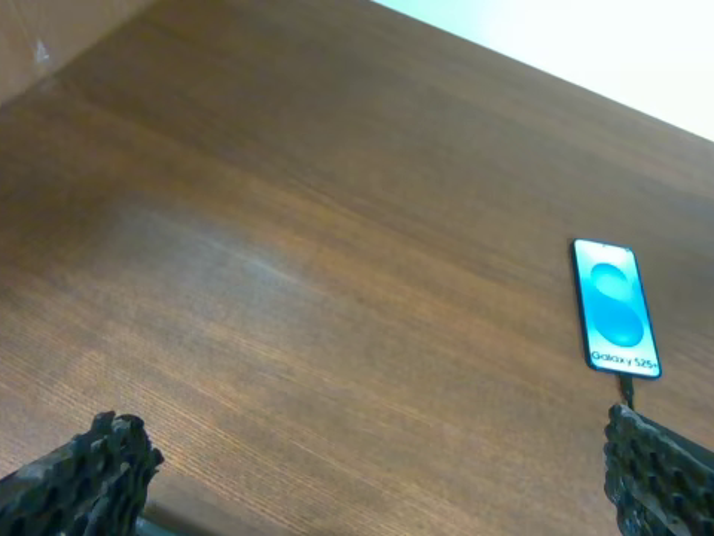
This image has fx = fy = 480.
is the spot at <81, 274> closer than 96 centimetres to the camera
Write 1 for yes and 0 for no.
1
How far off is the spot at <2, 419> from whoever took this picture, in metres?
0.369 metres
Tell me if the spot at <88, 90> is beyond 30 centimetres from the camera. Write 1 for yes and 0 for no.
1
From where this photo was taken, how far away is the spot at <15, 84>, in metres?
0.533 metres
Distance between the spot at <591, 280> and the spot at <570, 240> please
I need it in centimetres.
5.9 centimetres
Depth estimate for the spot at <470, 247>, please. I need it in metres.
0.520 metres
